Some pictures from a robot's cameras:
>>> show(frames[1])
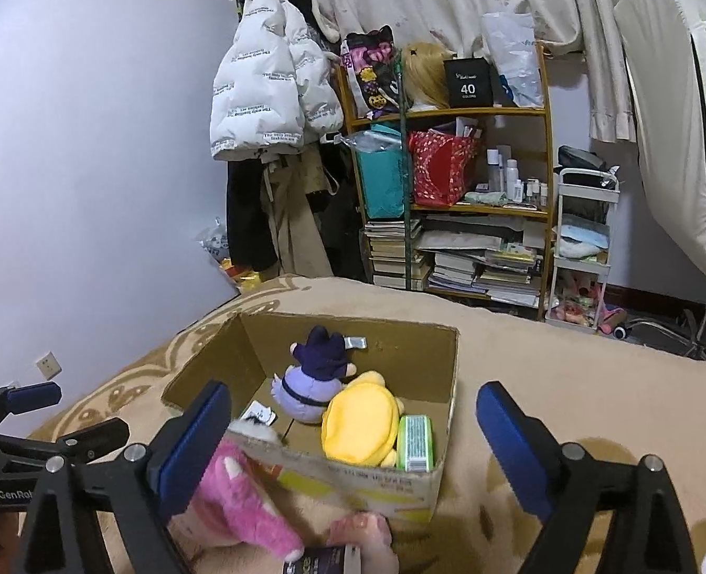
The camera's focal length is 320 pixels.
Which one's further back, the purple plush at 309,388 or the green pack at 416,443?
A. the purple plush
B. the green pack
A
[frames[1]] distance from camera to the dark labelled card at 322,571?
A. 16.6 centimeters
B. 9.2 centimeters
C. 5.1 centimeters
A
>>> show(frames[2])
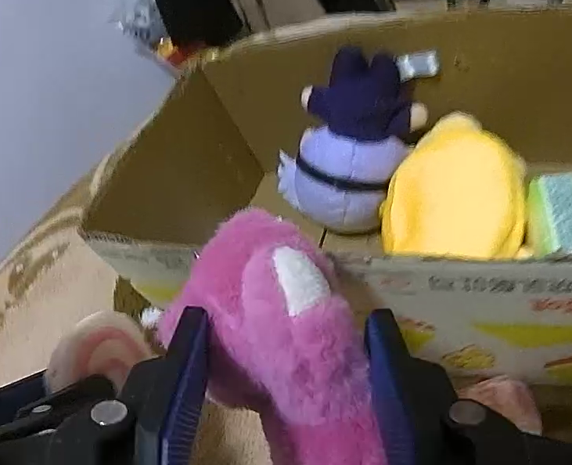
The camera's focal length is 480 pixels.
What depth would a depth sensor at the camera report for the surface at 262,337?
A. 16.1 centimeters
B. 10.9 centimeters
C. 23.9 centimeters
B
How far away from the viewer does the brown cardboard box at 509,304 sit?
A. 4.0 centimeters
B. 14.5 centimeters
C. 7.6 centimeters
B
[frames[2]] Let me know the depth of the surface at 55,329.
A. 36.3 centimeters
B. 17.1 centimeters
A
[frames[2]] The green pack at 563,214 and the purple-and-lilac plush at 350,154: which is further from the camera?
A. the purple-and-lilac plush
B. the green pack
A
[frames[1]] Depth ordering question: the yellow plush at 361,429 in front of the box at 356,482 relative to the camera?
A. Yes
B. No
B
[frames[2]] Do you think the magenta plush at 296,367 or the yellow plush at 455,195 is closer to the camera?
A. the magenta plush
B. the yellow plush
A
